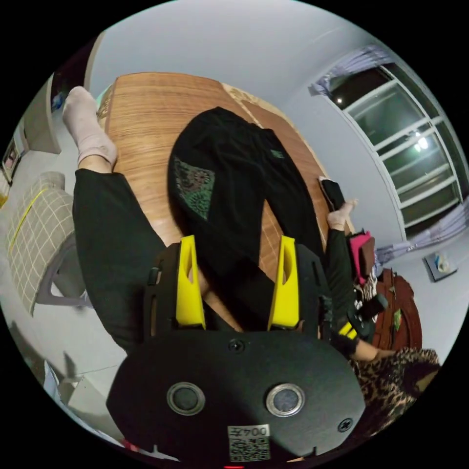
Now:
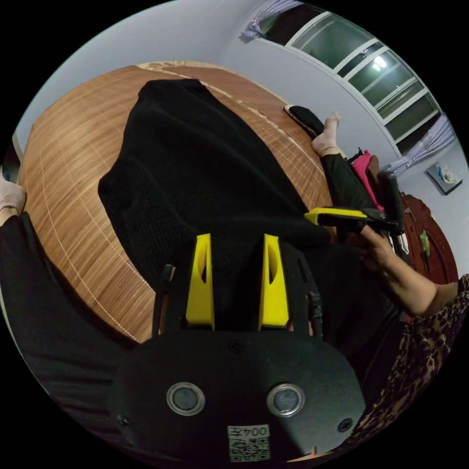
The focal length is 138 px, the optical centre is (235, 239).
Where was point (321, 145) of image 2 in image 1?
[333, 220]
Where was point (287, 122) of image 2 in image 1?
[316, 192]
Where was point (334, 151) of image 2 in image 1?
[340, 228]
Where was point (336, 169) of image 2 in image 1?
[336, 241]
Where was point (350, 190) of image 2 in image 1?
[339, 260]
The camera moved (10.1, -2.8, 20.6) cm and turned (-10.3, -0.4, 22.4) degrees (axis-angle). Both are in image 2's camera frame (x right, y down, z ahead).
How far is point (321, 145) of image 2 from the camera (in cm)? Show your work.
In image 1: (333, 220)
Lens distortion: too large to triangulate
Depth by eye ≈ 55.3 cm
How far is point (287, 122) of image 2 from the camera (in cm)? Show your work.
In image 1: (316, 192)
Lens distortion: too large to triangulate
Depth by eye ≈ 58.4 cm
